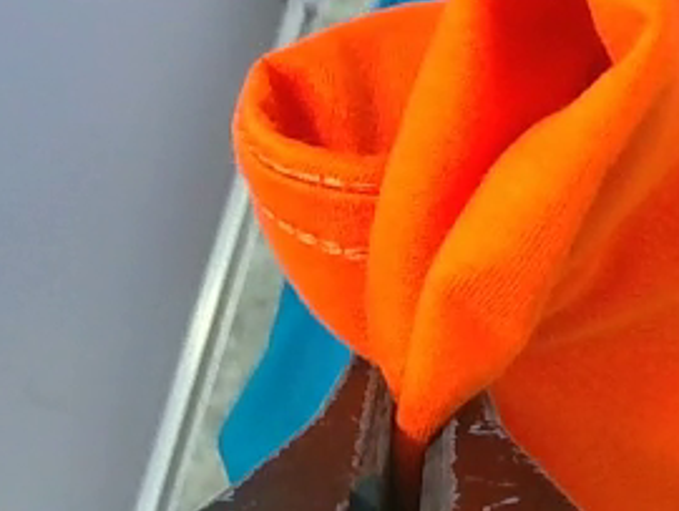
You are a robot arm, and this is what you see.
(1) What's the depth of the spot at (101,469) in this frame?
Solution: 44.9 centimetres
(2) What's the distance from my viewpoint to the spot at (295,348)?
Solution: 34.8 centimetres
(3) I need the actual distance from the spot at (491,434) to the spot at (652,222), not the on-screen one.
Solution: 5.7 centimetres
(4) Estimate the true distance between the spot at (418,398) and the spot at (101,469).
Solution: 36.3 centimetres
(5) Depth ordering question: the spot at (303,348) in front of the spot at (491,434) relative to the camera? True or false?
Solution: false
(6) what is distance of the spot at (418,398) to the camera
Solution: 11.3 centimetres
